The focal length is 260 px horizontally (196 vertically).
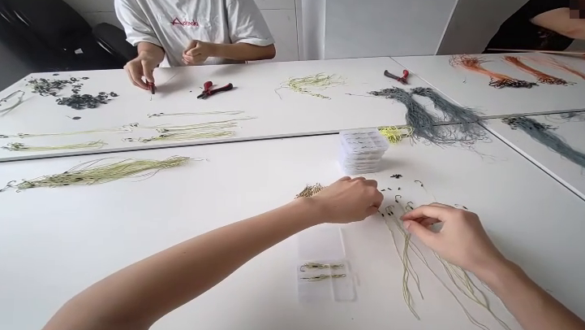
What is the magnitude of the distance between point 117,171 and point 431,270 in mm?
573

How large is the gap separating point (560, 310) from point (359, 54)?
3.854ft

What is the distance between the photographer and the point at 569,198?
1.268ft

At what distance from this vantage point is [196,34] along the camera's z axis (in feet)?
3.089

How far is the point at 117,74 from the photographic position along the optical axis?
36.95 inches

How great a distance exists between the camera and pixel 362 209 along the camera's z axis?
1.036 ft

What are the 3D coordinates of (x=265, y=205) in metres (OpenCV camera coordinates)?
(-0.049, 0.103, 0.485)

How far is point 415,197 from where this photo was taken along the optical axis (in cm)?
41.3

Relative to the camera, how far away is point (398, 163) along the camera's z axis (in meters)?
0.494

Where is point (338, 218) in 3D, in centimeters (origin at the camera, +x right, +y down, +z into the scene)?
(5.6, 8.6, 29.7)

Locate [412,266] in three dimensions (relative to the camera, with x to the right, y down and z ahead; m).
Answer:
(0.161, 0.179, 0.302)

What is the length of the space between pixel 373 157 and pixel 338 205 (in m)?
0.170

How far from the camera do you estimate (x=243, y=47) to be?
38.64 inches

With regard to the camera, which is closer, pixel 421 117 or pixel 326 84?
pixel 421 117

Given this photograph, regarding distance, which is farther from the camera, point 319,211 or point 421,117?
point 421,117

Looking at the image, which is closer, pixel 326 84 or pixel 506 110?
pixel 506 110

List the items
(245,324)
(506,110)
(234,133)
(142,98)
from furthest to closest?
(142,98) > (506,110) > (234,133) > (245,324)

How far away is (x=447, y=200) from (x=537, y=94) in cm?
64.1

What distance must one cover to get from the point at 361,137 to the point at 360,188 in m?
0.143

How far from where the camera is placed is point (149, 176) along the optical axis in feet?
1.662

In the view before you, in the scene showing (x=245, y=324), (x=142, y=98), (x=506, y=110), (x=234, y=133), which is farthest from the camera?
(x=142, y=98)

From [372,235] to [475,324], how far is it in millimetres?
178

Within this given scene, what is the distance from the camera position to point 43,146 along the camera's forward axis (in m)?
0.601
